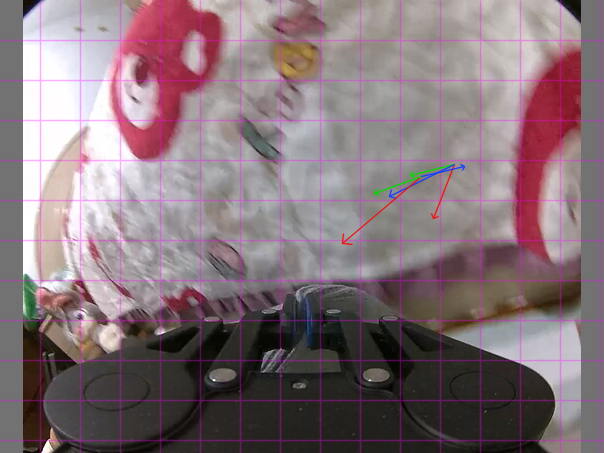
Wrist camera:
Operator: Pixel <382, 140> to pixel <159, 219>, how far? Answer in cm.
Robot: 31.0 centimetres
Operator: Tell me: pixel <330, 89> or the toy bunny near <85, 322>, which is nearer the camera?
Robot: pixel <330, 89>
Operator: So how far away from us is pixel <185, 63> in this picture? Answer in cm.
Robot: 19.2 centimetres
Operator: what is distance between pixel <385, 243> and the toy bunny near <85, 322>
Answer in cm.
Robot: 103.3 centimetres
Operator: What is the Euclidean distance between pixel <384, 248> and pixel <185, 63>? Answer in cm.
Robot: 26.6 centimetres
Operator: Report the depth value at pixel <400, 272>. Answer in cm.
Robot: 24.5 centimetres
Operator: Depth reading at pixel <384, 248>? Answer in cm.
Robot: 23.8 centimetres
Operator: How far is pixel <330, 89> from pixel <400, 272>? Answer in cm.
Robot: 17.9 centimetres
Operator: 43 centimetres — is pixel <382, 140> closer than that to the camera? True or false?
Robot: true
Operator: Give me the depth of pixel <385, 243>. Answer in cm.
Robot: 23.3 centimetres
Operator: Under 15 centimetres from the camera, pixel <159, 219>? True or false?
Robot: false
